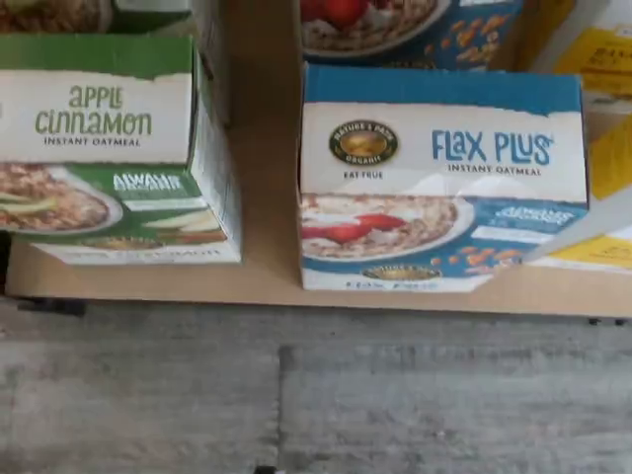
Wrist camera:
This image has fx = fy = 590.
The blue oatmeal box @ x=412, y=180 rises 20.7 cm from the shelf.
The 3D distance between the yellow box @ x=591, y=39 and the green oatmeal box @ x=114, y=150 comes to 29.9 cm.
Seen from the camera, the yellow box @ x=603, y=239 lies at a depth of 34.1 cm.
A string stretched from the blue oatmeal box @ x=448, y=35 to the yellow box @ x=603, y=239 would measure 15.0 cm.
